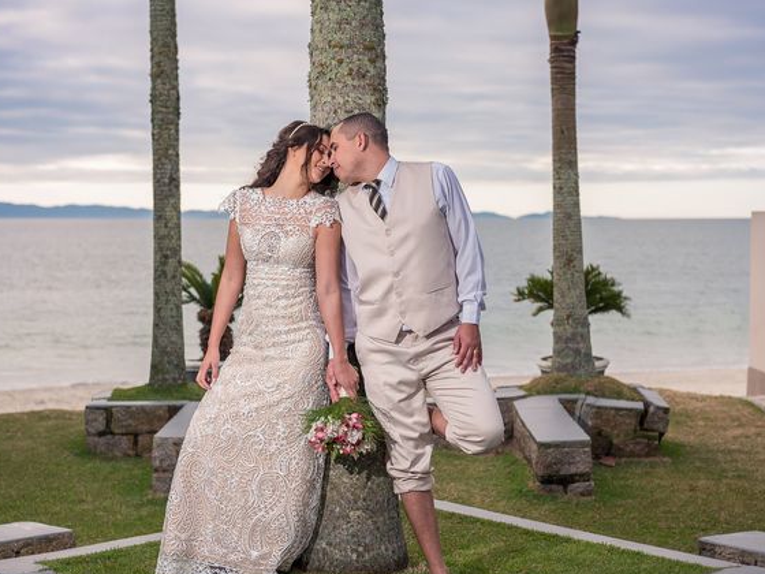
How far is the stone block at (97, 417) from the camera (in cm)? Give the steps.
Edge pixels: (96, 403), (96, 435)
Physical size ≈ 29.1 cm
Apparent size = 435 - 403 = 32 px
Focal length ≈ 1220 px
Depth = focal length * physical size / apparent size = 1220 * 29.1 / 32 = 1109.4 cm
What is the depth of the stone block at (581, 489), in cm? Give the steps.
Edge pixels: (566, 490), (594, 488)
Physical size ≈ 21.2 cm
Apparent size = sqrt((594 - 566)^2 + (490 - 488)^2) = 28 px
Depth = focal length * physical size / apparent size = 1220 * 21.2 / 28 = 923.7 cm
